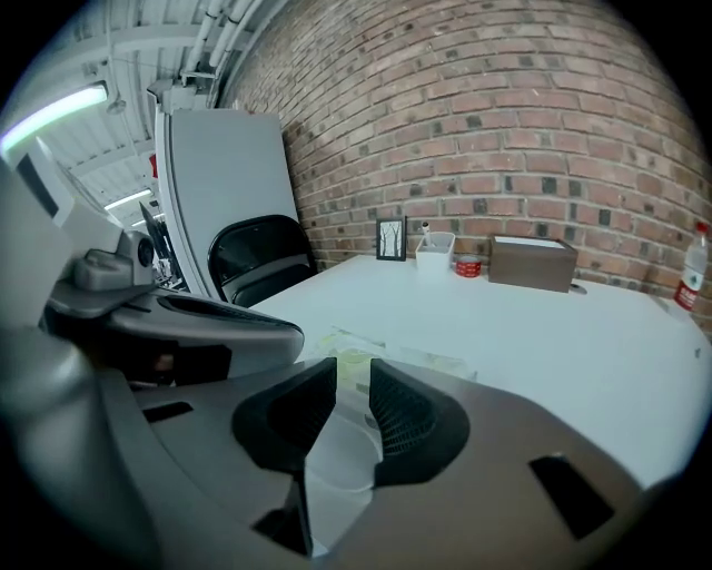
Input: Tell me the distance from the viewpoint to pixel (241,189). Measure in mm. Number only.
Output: 551
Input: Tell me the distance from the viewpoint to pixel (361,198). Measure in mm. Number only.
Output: 606
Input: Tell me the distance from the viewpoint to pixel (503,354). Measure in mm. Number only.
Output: 169
